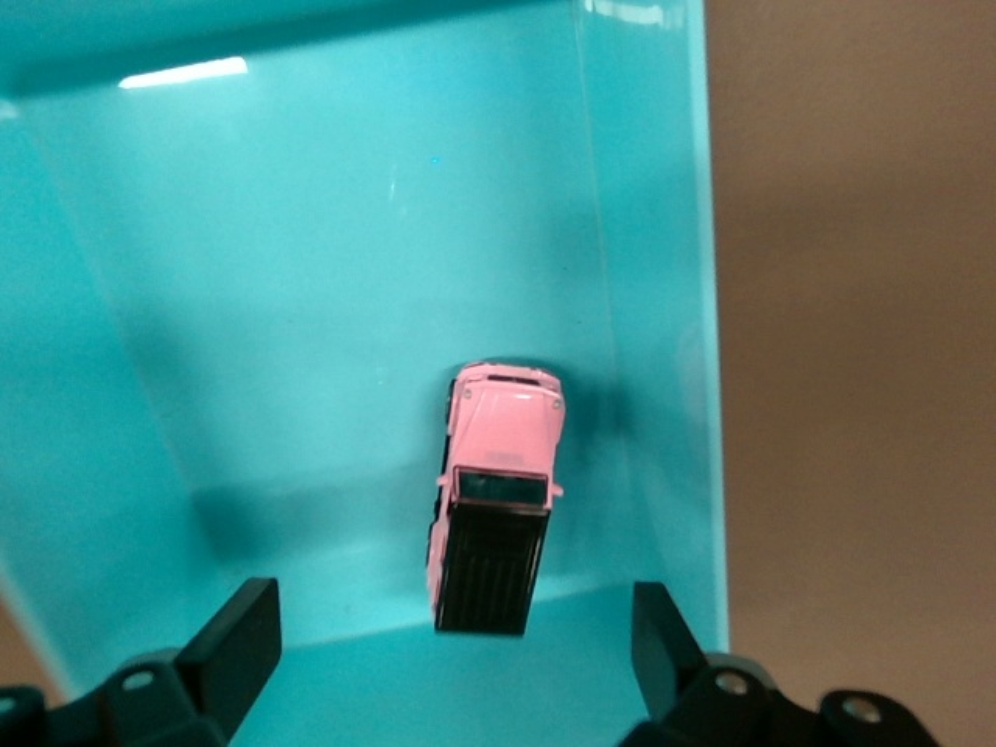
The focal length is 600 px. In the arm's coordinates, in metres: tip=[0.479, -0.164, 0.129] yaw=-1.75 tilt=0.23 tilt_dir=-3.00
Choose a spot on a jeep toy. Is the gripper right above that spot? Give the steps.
Jeep toy: at (495, 495)
Where the gripper would land: (455, 431)
Offset right in the picture: about 0.016 m
Offset up in the picture: about -0.023 m
Picture right, in the arm's axes = (cos(yaw), sin(yaw)) = (cos(-1.75), sin(-1.75)) = (-0.178, -0.984)
Picture up, in the arm's axes = (-sin(yaw), cos(yaw)) = (0.984, -0.178)
Move = offset right * picture right + offset up * picture up = 0.016 * (-0.178, -0.984) + (-0.023) * (0.984, -0.178) = (-0.025, -0.012) m
New position = tip + move = (0.479, -0.164) + (-0.025, -0.012) = (0.454, -0.176) m
Length of the move = sqrt((-0.025)^2 + (-0.012)^2) = 0.028 m
Lined up (within 0.02 m)? 0.028 >= 0.02, so no
